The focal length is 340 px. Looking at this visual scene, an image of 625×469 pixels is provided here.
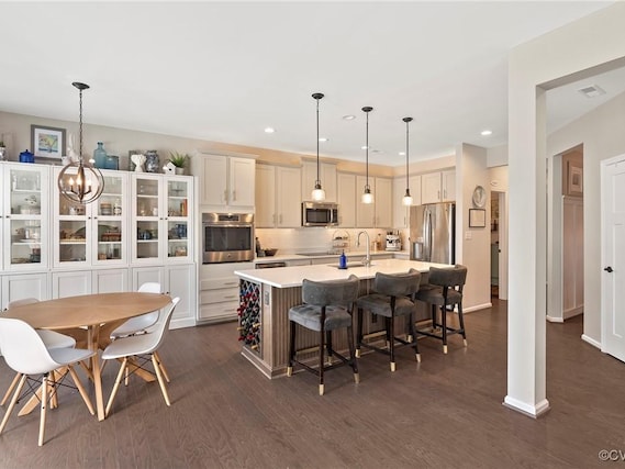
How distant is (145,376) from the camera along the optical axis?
305cm

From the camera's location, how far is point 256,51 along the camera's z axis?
2581 millimetres

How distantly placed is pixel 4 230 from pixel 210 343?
8.25ft

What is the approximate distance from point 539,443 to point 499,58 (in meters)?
2.77

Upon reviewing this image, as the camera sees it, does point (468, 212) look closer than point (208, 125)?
No

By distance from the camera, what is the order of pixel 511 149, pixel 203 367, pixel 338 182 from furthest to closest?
pixel 338 182
pixel 203 367
pixel 511 149

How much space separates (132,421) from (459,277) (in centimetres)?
329

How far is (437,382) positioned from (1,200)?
4.81 meters

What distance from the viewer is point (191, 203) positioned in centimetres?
479

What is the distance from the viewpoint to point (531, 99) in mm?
2431

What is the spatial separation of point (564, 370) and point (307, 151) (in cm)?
453

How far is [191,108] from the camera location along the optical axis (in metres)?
3.81

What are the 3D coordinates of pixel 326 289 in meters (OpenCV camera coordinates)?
(0.12, 0.44, 2.75)

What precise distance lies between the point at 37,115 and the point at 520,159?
16.7ft

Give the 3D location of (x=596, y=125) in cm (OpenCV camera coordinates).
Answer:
(320, -122, 379)

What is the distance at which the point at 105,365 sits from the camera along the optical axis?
3.43m

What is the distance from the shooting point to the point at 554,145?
4.72m

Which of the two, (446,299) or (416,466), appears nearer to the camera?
(416,466)

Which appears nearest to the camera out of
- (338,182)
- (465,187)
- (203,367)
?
(203,367)

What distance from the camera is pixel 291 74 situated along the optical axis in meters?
2.96

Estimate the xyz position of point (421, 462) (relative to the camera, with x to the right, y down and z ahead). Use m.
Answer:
(0.64, 1.35, 2.00)

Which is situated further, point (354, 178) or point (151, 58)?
point (354, 178)

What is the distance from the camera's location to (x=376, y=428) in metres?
2.34
